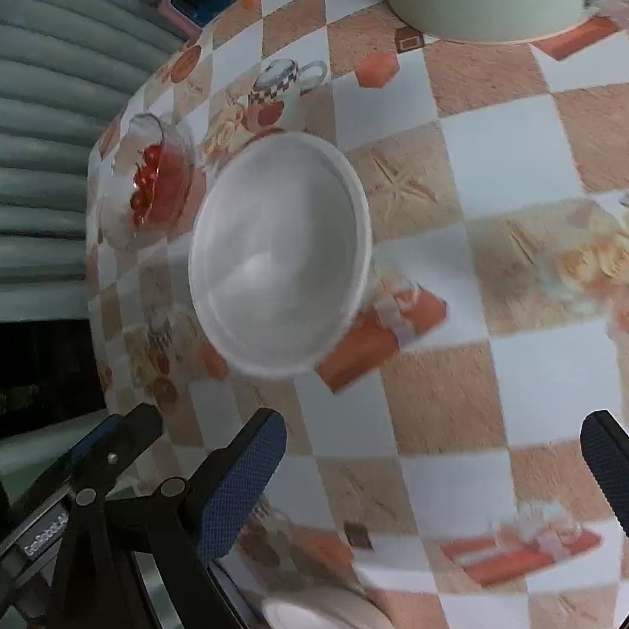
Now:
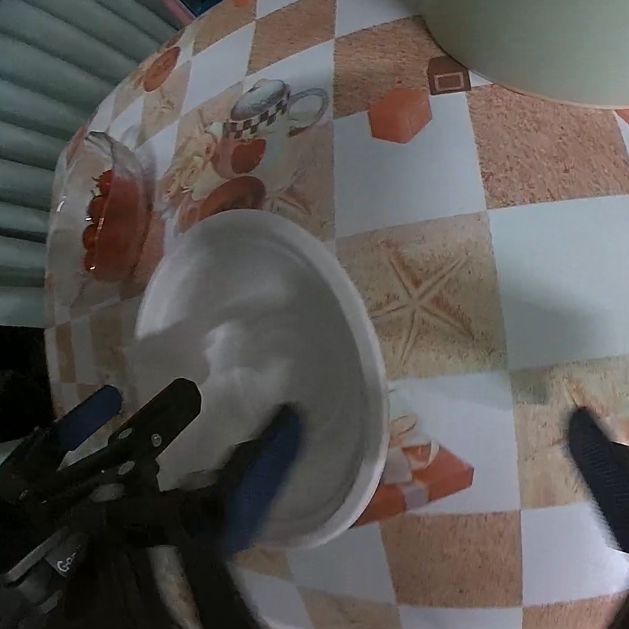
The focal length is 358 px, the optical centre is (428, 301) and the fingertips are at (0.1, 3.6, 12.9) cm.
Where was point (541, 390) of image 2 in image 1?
[490, 234]
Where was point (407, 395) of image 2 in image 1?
[393, 252]
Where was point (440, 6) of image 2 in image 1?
out of view
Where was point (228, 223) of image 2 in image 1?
[265, 143]
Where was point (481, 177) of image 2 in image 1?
[434, 99]
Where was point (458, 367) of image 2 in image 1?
[428, 225]
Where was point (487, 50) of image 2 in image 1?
[430, 17]
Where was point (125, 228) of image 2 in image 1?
[172, 183]
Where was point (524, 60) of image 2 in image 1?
[455, 19]
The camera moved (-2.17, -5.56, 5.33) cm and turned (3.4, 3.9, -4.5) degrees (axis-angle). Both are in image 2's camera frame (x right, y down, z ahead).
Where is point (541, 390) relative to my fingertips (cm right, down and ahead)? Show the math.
In image 1: (490, 234)
Lens distortion: small
Corrected for the turn = (490, 234) rotated by (-3.4, -3.9, 4.5) degrees = (469, 260)
Shift in y = 260 − 390 = -130 px
Pixels from centre = 260 − 301 = -41 px
Depth = (focal length × move down − pixels from centre × move ahead) / shift = (358 × (-5.56) − (-41) × 5.33) / (-130) = (-1990.48 − (-218.53)) / (-130) = -1771.95 / (-130) = 13.6 cm
Right of the camera ≈ 4.6 cm
Down from the camera ≈ 3.6 cm
From the fingertips = (right, down, depth) − fingertips = (4.6, 3.6, 13.6) − (0.1, 3.6, 12.9) = (4.5, 0.0, 0.7) cm
Would closing now pinch that exact spot? maybe
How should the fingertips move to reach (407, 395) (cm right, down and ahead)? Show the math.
In image 1: (393, 252)
Lens distortion: small
Corrected for the turn = (393, 252) rotated by (-3.4, -3.9, 4.5) degrees = (372, 270)
Shift in y = 270 − 395 = -125 px
Pixels from centre = 270 − 301 = -31 px
Depth = (focal length × move down − pixels from centre × move ahead) / shift = (358 × (-5.56) − (-31) × 5.33) / (-125) = (-1990.48 − (-165.23)) / (-125) = -1825.25 / (-125) = 14.6 cm
Right of the camera = (x − centre x) × depth / focal length = (407 − 428) × 14.6 / 358 = -0.9 cm
Down from the camera = (y − centre y) × depth / focal length = (395 − 301) × 14.6 / 358 = 3.8 cm
From the fingertips = (right, down, depth) − fingertips = (-0.9, 3.8, 14.6) − (0.1, 3.6, 12.9) = (-1.0, 0.2, 1.7) cm
Would closing now pinch that exact spot? no
